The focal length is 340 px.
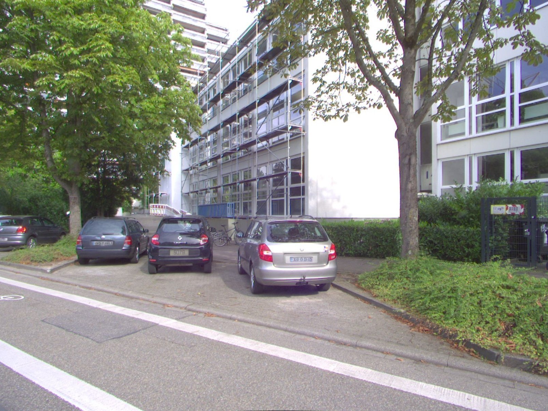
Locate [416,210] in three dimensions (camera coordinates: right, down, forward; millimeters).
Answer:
(2883, 106, 6752)

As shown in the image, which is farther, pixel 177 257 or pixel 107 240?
pixel 107 240

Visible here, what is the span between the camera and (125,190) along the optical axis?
832 inches

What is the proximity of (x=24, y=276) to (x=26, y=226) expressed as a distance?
6.74 meters

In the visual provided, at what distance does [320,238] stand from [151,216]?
25.2m

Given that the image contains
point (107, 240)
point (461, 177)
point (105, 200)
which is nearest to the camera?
point (107, 240)

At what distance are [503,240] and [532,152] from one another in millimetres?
7377

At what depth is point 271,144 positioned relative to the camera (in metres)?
18.5

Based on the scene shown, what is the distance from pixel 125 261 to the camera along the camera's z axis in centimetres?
1111

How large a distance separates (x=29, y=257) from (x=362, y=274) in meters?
10.0

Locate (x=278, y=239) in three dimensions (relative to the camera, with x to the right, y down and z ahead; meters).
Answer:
(0.09, 0.59, 6.07)

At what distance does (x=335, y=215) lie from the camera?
52.5 feet

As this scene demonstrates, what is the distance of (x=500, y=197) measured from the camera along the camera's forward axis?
34.6ft

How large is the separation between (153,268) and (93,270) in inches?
75.4

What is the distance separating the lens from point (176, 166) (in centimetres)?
3063

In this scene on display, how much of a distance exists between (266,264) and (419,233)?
129 inches

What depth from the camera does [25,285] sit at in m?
7.53

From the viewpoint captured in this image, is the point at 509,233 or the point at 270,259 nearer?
the point at 270,259

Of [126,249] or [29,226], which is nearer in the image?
[126,249]

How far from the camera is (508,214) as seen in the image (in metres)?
9.25

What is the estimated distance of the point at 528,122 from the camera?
46.4 ft

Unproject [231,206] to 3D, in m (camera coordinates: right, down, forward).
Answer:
(-2.94, 0.04, 23.18)

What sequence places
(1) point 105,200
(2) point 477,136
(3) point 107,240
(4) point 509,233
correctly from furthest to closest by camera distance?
1. (1) point 105,200
2. (2) point 477,136
3. (4) point 509,233
4. (3) point 107,240
